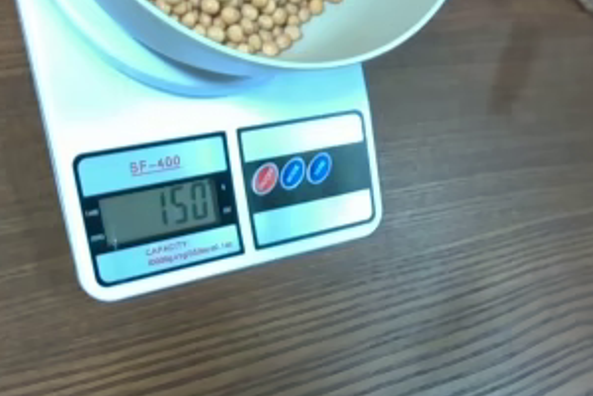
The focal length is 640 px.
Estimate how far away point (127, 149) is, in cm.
26.5
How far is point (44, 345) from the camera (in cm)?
27.2
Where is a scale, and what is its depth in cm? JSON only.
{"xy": [216, 165], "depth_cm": 28.3}
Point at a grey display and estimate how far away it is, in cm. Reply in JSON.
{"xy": [169, 210], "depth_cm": 27.6}
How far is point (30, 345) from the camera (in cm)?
26.9
